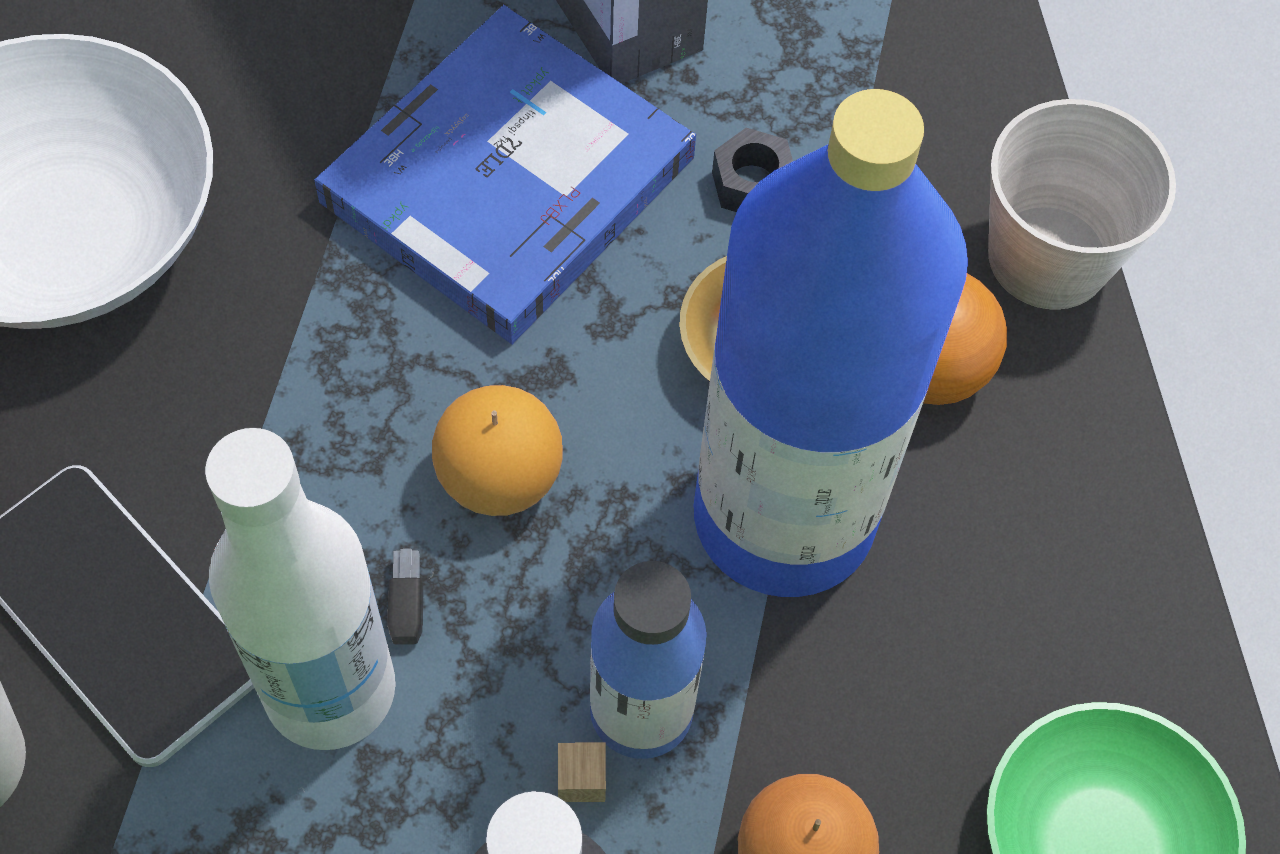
> what is distance between the bottle seen at (296, 597) and the cube seen at (581, 772)
[m]
0.178 m
> what is distance between the box seen at (506, 172) and the phone seen at (116, 616)
[m]
0.291 m
> what is distance between the point at (79, 164) and the point at (1071, 81)
[m]
1.487 m
> what is distance between the point at (549, 261) and the point at (731, 824)
[m]
0.289 m
> what is distance between the point at (1052, 163) and the point at (525, 307)
[m]
0.277 m
